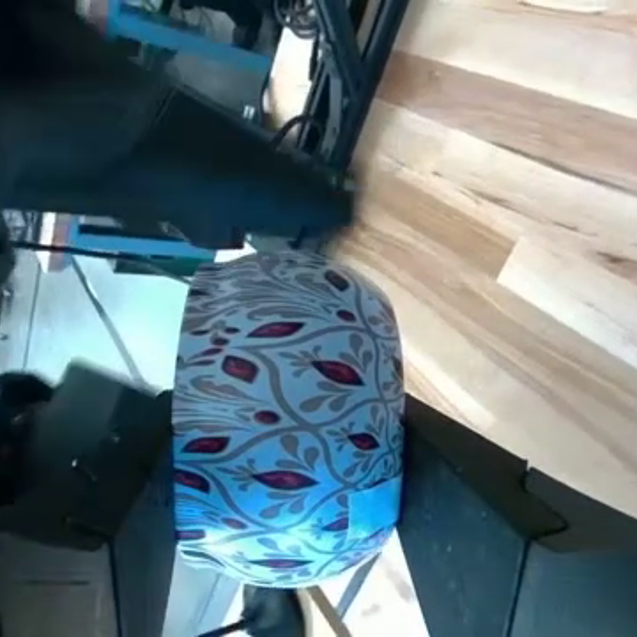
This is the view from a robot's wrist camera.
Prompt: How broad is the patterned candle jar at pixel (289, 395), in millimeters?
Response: 35 mm

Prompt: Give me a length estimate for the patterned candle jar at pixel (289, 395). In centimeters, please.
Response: 5.6 cm

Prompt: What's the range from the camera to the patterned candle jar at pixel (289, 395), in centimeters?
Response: 8.6 cm

